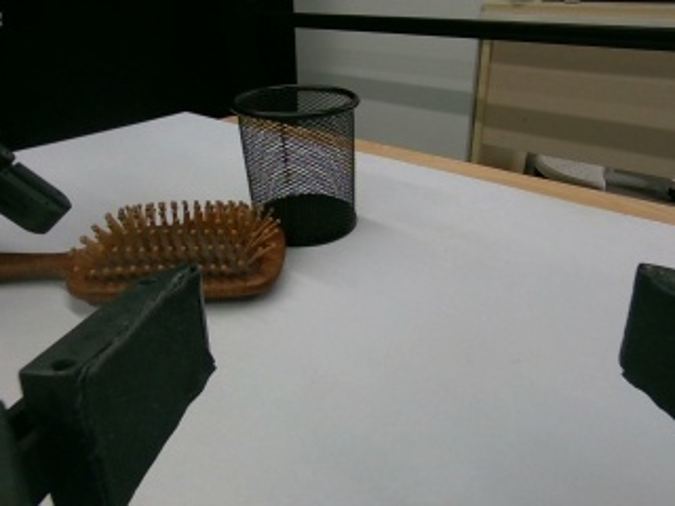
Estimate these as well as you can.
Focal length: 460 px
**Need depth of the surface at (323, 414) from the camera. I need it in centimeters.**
20.6 cm

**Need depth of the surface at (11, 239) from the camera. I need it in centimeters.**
36.7 cm

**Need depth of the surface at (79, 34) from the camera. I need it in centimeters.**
132.5 cm

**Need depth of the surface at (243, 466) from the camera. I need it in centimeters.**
18.6 cm

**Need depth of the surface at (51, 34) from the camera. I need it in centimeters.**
127.9 cm

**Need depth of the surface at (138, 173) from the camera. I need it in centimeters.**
48.4 cm

